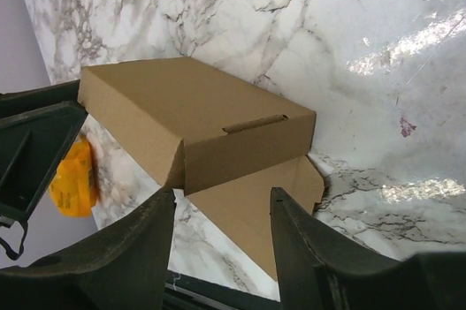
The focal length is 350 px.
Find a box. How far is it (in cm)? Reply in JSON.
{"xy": [212, 136], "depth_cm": 14.7}
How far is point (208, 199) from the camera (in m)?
0.31
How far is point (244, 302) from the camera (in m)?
0.32
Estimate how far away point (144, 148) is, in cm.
16.1
